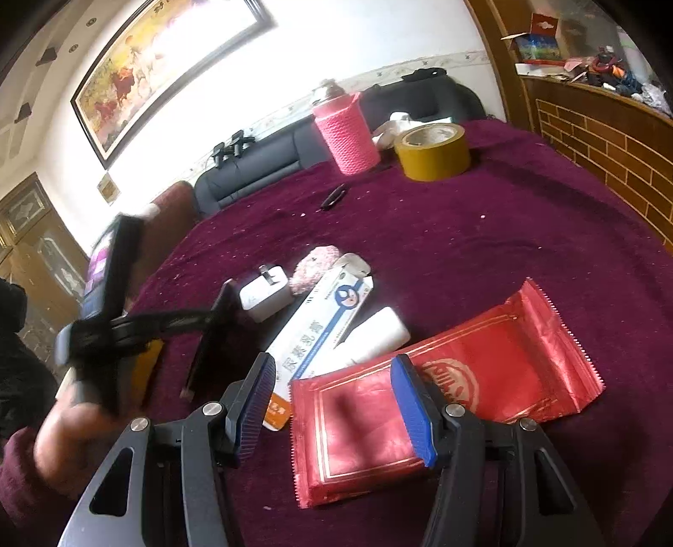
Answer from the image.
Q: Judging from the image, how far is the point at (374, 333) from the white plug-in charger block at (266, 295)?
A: 11.9 centimetres.
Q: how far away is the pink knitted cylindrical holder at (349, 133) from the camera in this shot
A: 38.9 centimetres.
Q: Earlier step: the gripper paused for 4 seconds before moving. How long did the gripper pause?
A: 4 seconds
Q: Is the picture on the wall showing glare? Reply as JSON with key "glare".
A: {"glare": true}
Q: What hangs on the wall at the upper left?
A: a framed picture
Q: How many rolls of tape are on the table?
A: There is one roll of tape.
